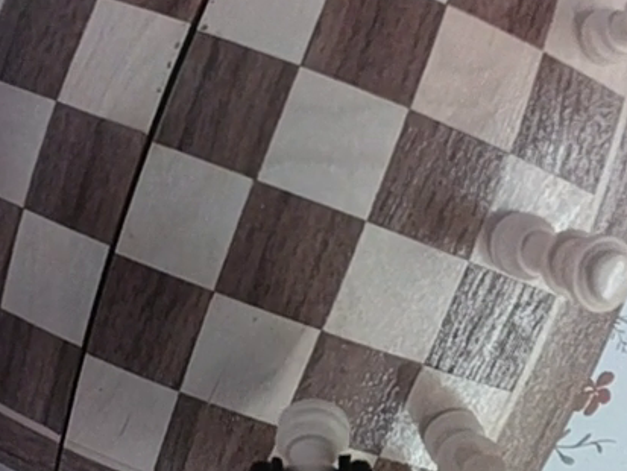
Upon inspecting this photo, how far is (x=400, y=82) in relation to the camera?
126 mm

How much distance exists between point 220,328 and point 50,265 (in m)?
0.050

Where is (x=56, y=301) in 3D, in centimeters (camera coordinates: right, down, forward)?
(-7.1, 1.9, 13.0)

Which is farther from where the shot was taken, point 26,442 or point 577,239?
point 26,442

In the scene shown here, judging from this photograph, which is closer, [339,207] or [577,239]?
[577,239]

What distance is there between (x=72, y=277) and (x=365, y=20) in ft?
0.337

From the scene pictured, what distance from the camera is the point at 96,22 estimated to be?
12.1 centimetres

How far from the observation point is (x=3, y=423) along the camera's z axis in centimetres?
13.4

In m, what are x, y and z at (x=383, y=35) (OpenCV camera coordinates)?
(0.018, -0.051, 0.124)

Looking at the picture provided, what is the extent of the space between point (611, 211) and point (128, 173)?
0.134 metres

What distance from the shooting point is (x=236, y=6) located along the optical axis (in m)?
0.122

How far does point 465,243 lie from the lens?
0.433 feet

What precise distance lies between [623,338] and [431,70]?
0.398 ft

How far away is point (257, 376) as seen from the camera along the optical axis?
13.4cm

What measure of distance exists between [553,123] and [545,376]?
0.073 m

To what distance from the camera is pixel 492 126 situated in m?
0.128

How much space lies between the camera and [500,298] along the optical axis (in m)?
0.135

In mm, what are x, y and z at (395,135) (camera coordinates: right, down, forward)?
(21, -25, 128)

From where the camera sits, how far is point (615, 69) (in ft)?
0.419
